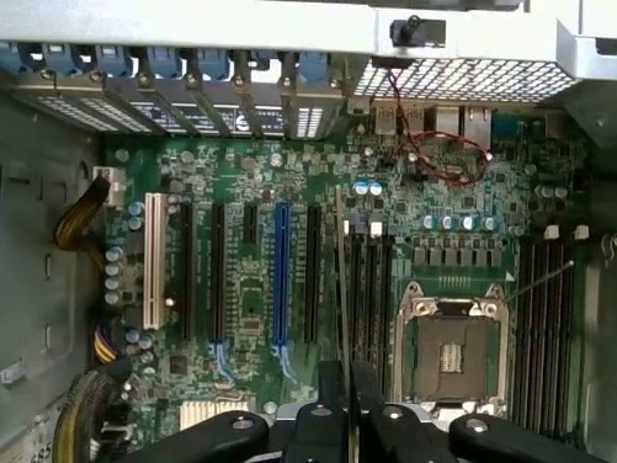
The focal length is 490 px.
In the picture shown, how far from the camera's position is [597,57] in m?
0.190

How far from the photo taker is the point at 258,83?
21.3 centimetres

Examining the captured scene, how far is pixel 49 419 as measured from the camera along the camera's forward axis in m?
0.266

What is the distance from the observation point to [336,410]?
0.113 m

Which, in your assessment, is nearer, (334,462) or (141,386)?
(334,462)

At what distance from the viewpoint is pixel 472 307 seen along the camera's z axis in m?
0.327

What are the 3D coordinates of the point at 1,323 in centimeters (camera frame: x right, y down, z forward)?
(-14.1, 4.2, 22.0)

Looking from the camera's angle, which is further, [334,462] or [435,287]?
[435,287]

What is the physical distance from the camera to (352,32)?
0.170 m

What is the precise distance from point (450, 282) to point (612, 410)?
12.6 cm

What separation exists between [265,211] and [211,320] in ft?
0.264

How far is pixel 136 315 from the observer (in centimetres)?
31.4

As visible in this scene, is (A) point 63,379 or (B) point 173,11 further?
(A) point 63,379

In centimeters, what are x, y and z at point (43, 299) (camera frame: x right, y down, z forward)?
(-14.2, 3.7, 25.8)

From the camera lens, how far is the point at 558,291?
1.081 feet

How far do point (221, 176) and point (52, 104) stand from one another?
11.4cm

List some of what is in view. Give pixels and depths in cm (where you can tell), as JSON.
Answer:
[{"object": "CPU socket", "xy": [453, 354], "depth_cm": 32.7}, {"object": "ram", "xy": [342, 287]}]

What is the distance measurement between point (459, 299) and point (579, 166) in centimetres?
12.5
